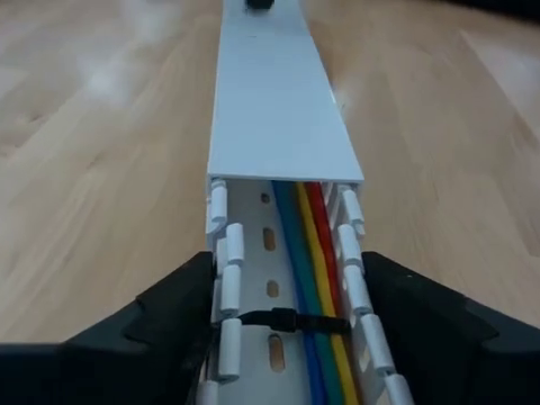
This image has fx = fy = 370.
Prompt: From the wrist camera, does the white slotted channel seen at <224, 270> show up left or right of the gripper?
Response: left

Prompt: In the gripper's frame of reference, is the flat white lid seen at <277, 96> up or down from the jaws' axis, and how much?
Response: up: 1.8 in

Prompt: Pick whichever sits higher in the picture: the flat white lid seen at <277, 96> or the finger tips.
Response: the flat white lid seen at <277, 96>

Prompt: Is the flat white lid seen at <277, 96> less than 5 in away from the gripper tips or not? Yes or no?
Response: yes

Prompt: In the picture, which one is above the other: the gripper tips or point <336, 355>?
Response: the gripper tips

